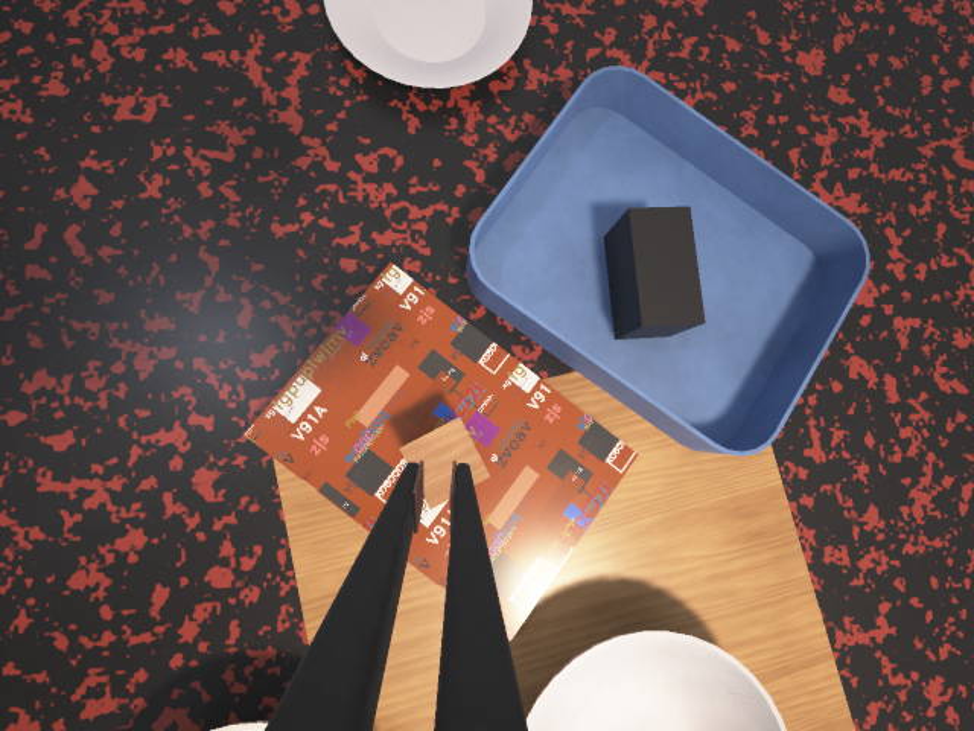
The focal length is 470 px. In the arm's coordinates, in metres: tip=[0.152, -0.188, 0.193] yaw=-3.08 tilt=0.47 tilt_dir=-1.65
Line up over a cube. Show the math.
Cube: at (442, 459)
Spot straight below the gripper: (440, 451)
Gap right in the image ≈ 0.002 m
Gap up in the image ≈ -0.004 m
Image right, in the arm's axes = (cos(yaw), sin(yaw)) = (cos(-3.08), sin(-3.08)) = (-0.998, -0.062)
Image up, in the arm's axes = (-sin(yaw), cos(yaw)) = (0.062, -0.998)
Move = gap right * image right + gap up * image up = 0.002 * (-0.998, -0.062) + (-0.004) * (0.062, -0.998) = (-0.002, 0.004) m
Goal = tip + move = (0.152, -0.188) + (-0.002, 0.004) = (0.150, -0.184) m
Length of the move = sqrt((-0.002)^2 + 0.004^2) = 0.004 m
Lined up to begin with (within 0.02 m)? 0.004 < 0.02, so yes
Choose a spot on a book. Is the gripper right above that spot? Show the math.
Book: at (414, 390)
Spot straight below the gripper: (440, 451)
Gap right in the image ≈ -0.017 m
Gap up in the image ≈ 0.035 m
Image right, in the arm's axes = (cos(yaw), sin(yaw)) = (cos(-3.08), sin(-3.08)) = (-0.998, -0.062)
Image up, in the arm's axes = (-sin(yaw), cos(yaw)) = (0.062, -0.998)
Move = gap right * image right + gap up * image up = -0.017 * (-0.998, -0.062) + 0.035 * (0.062, -0.998) = (0.019, -0.034) m
Goal = tip + move = (0.152, -0.188) + (0.019, -0.034) = (0.171, -0.222) m
Length of the move = sqrt(0.019^2 + (-0.034)^2) = 0.039 m
Lined up (within 0.02 m)? 0.039 >= 0.02, so no
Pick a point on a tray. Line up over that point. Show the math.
Tray: at (746, 259)
Spot straight below the gripper: (440, 451)
Gap right in the image ≈ 0.220 m
Gap up in the image ≈ 0.138 m
Image right, in the arm's axes = (cos(yaw), sin(yaw)) = (cos(-3.08), sin(-3.08)) = (-0.998, -0.062)
Image up, in the arm's axes = (-sin(yaw), cos(yaw)) = (0.062, -0.998)
Move = gap right * image right + gap up * image up = 0.220 * (-0.998, -0.062) + 0.138 * (0.062, -0.998) = (-0.211, -0.151) m
Goal = tip + move = (0.152, -0.188) + (-0.211, -0.151) = (-0.059, -0.339) m
Length of the move = sqrt((-0.211)^2 + (-0.151)^2) = 0.259 m
Lined up to begin with (within 0.02 m)? 0.259 >= 0.02, so no
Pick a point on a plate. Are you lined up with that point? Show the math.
Plate: at (431, 37)
Spot straight below the gripper: (440, 451)
Gap right in the image ≈ -0.014 m
Gap up in the image ≈ 0.292 m
Image right, in the arm's axes = (cos(yaw), sin(yaw)) = (cos(-3.08), sin(-3.08)) = (-0.998, -0.062)
Image up, in the arm's axes = (-sin(yaw), cos(yaw)) = (0.062, -0.998)
Move = gap right * image right + gap up * image up = -0.014 * (-0.998, -0.062) + 0.292 * (0.062, -0.998) = (0.032, -0.291) m
Goal = tip + move = (0.152, -0.188) + (0.032, -0.291) = (0.184, -0.479) m
Length of the move = sqrt(0.032^2 + (-0.291)^2) = 0.293 m
Lined up (within 0.02 m)? 0.293 >= 0.02, so no
